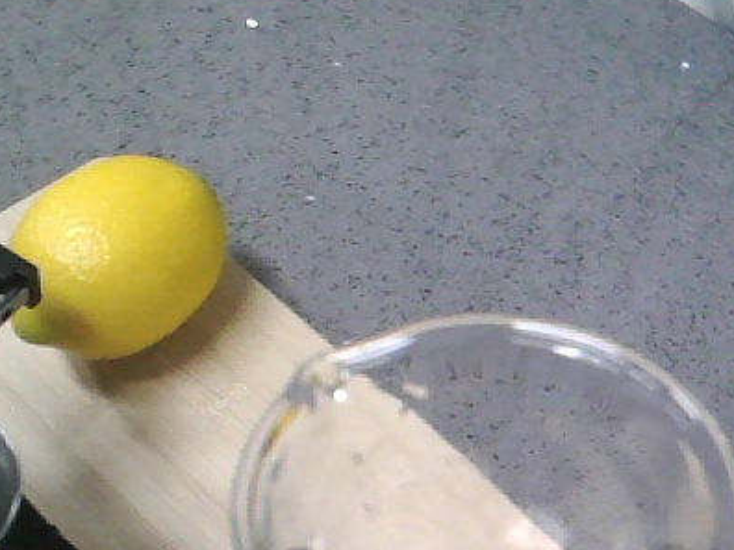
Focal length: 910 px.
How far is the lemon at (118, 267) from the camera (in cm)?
32.3
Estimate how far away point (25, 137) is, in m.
0.420
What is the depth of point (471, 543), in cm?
12.2
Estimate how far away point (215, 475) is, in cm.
32.6
